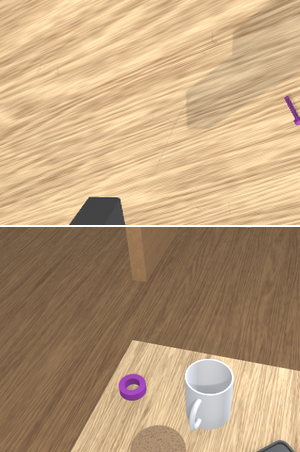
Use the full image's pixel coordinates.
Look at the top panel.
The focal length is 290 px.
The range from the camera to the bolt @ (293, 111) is 160 mm.
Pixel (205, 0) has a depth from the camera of 160 mm.
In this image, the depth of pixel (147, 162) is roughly 205 mm.
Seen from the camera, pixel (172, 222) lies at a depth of 217 mm.
